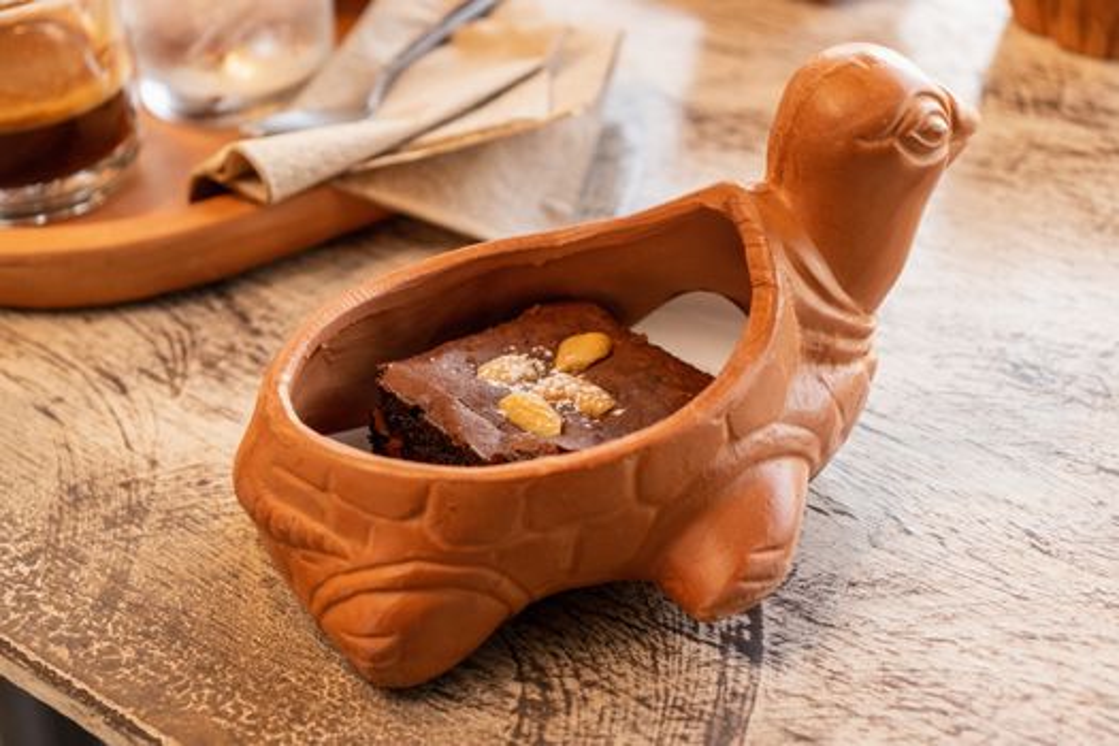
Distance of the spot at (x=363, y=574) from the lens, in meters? ~0.466 m.
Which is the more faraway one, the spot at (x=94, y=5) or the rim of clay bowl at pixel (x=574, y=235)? The spot at (x=94, y=5).
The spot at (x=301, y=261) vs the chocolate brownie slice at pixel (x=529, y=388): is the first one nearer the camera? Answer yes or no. No.
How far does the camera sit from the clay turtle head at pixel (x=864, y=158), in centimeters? ~49.1 cm.
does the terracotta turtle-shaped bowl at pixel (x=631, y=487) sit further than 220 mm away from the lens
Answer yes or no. Yes.
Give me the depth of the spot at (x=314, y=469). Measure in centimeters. ~46.5 cm.
